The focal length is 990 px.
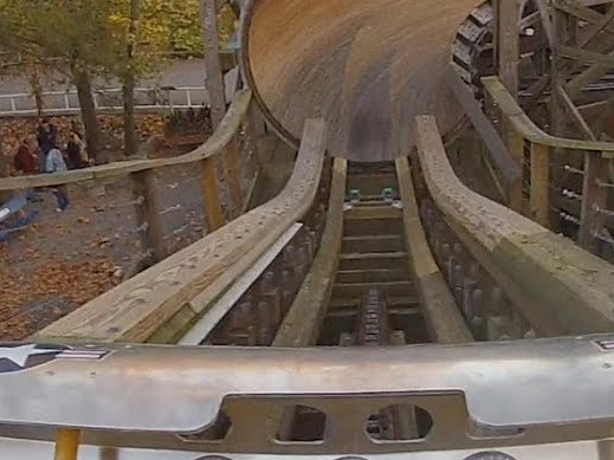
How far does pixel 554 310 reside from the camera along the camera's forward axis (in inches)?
138

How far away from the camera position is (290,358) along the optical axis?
4.57 feet

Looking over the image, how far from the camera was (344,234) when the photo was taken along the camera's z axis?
768 cm

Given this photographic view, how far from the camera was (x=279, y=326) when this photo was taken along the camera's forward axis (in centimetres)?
556

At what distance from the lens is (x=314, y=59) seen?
14094 millimetres

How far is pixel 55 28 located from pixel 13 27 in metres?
0.95

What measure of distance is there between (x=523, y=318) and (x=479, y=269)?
1318 millimetres

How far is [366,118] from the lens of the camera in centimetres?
1267

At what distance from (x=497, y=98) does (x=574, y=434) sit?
247 inches

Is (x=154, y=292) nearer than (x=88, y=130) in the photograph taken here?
Yes

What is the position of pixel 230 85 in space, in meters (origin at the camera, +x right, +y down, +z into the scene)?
(-0.87, -1.65, 11.32)

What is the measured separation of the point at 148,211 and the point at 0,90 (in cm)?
2458

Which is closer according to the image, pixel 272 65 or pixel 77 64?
pixel 272 65

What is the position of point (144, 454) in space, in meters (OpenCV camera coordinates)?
(-0.25, 0.34, 1.54)

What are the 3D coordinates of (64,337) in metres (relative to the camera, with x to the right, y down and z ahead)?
(-0.70, 0.31, 2.93)

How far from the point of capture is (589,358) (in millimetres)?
1375

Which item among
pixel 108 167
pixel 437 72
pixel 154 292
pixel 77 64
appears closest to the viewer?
pixel 154 292

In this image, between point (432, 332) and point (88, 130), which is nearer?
point (432, 332)

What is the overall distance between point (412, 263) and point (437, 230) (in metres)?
0.70

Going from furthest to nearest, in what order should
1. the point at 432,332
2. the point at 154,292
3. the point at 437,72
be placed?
1. the point at 437,72
2. the point at 432,332
3. the point at 154,292

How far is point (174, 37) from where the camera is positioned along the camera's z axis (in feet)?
68.4

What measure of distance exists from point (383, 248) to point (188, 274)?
369cm

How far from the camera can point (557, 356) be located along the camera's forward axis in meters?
1.38
